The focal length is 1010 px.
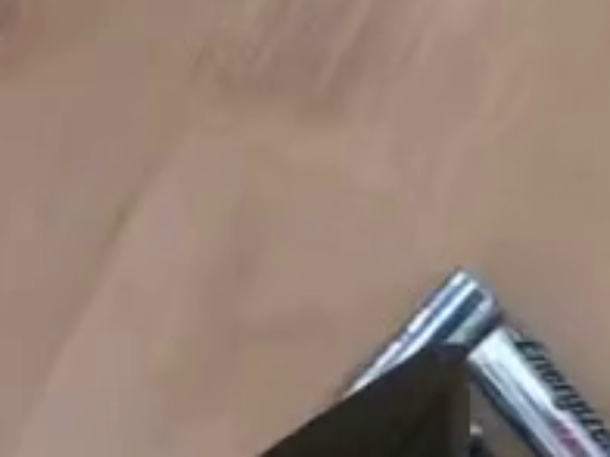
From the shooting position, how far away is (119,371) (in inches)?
8.43

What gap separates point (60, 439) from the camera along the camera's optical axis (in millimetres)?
214

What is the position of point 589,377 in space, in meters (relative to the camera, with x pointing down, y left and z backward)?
(0.029, -0.054, -0.189)

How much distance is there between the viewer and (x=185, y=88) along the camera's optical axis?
225 millimetres

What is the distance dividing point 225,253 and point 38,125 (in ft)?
0.16

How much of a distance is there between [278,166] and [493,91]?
0.152ft

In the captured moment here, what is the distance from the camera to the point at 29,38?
23.6cm

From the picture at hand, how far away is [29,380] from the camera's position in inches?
8.60

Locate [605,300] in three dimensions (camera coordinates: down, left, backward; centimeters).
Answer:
(1.4, -5.8, -19.1)

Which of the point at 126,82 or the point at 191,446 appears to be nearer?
the point at 191,446

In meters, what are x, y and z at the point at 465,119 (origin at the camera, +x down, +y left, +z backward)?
(-0.022, -0.033, -0.207)

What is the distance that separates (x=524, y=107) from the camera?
20.4cm

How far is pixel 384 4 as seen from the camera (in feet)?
0.71

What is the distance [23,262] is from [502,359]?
0.330 feet

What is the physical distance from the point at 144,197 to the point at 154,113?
0.059 ft

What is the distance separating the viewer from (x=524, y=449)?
0.19 meters

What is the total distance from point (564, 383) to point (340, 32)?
0.292 ft

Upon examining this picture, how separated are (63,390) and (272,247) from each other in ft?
0.16

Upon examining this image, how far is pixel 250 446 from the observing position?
0.669ft
